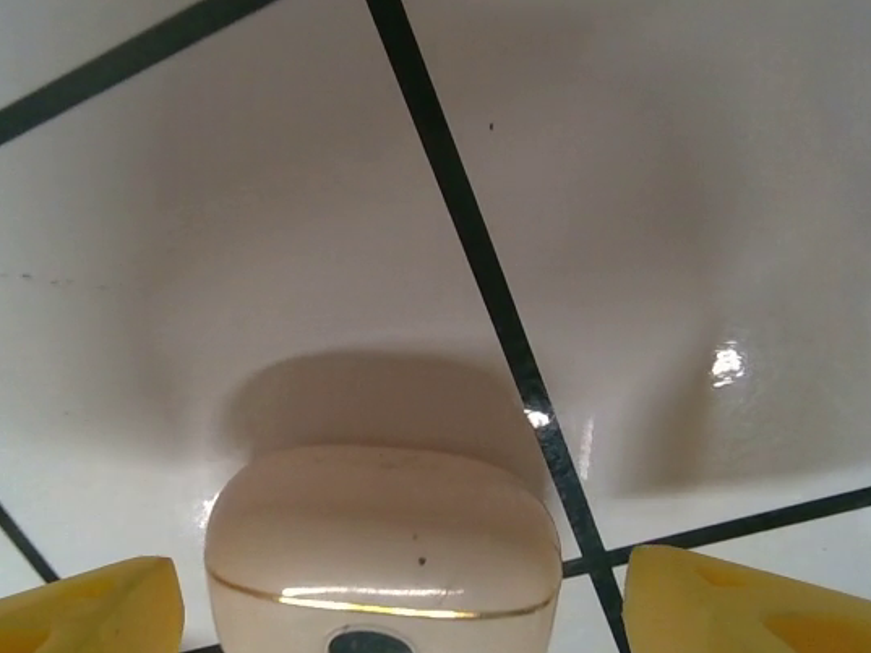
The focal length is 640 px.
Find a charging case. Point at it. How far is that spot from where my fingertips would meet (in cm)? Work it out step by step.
Where the fingertips would meet: at (399, 586), depth ≈ 9.3 cm
Charging case: at (383, 579), depth ≈ 8.6 cm
Forward = object depth − fingertip depth = 8.6 − 9.3 = -0.7 cm
Right of the fingertips ≈ -0.2 cm
Down from the fingertips ≈ -0.3 cm
Total distance = √(forward² + right² + down²) = √((-0.7)² + (-0.2)² + (-0.3)²) = 0.8 cm
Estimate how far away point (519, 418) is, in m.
0.099
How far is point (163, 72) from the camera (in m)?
0.082
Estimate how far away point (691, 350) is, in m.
0.091
